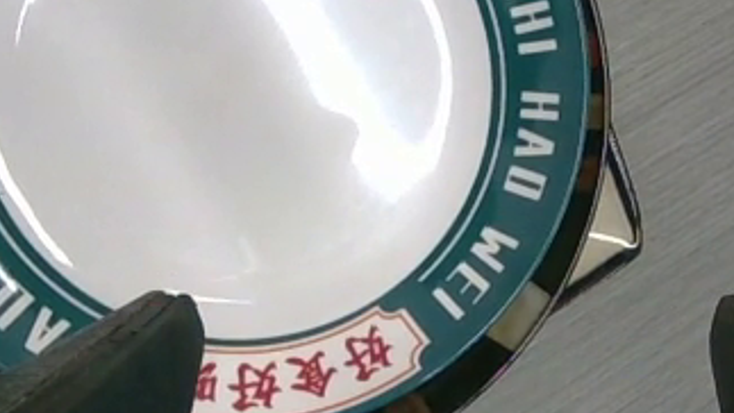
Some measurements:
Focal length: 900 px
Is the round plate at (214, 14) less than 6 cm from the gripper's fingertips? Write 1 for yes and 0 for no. 0
